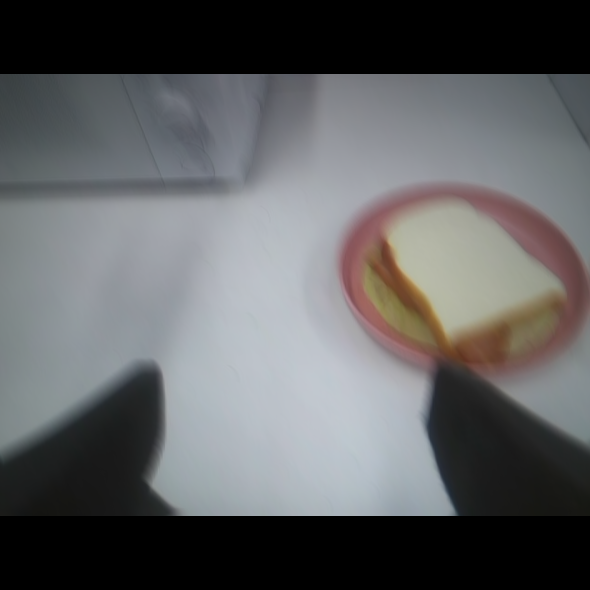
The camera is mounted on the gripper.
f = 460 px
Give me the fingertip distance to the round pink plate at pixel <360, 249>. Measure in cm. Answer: 33.8 cm.
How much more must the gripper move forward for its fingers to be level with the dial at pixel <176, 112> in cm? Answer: 37.3 cm along the approach axis.
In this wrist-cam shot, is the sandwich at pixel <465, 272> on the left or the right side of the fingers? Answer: Right!
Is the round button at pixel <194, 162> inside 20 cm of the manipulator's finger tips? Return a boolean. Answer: False
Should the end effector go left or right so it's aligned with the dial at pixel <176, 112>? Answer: left
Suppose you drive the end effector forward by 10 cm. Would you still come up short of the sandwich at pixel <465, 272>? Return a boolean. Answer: True
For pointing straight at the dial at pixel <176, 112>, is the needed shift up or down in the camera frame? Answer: Move the hand up.
